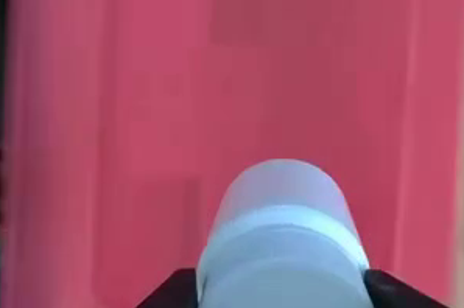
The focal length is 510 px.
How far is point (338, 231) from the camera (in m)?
0.10
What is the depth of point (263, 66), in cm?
26.5
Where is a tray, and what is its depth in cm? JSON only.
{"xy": [203, 95], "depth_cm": 27.0}
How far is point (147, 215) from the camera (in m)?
0.28
